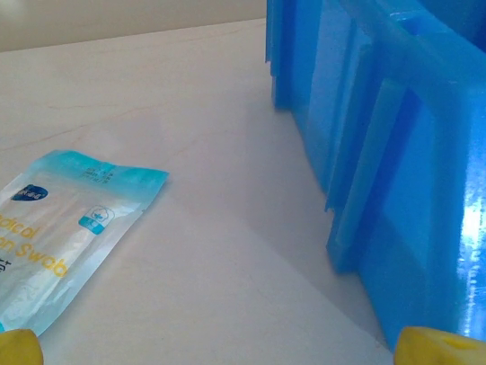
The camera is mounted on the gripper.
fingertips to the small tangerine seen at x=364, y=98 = No small tangerine visible.
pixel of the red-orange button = No red-orange button in view.
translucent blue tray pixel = x=398, y=135
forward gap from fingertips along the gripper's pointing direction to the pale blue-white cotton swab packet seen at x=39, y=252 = 3.2 in.
